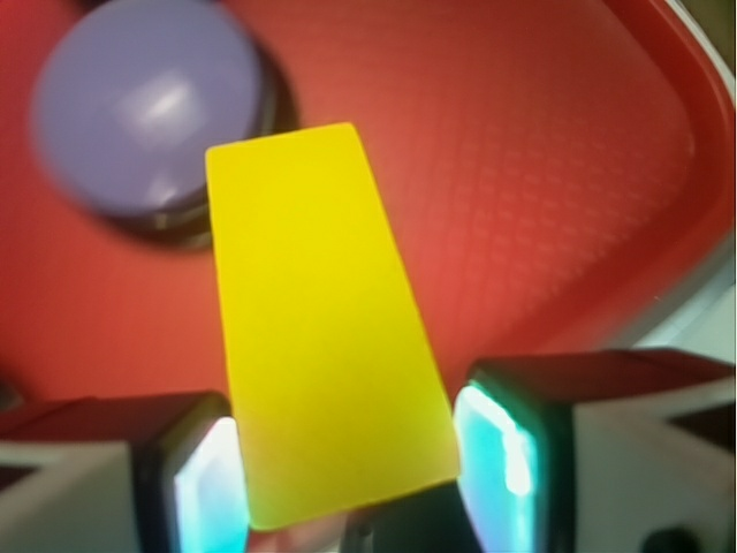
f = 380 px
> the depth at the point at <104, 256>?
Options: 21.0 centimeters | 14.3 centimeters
14.3 centimeters
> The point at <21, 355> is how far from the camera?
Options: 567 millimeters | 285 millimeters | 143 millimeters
143 millimeters
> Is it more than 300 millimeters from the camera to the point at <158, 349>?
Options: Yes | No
No
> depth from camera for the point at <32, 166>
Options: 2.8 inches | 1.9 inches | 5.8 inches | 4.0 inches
5.8 inches
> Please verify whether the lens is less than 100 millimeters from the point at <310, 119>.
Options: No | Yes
No
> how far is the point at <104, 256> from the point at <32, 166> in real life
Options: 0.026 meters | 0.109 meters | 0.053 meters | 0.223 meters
0.053 meters
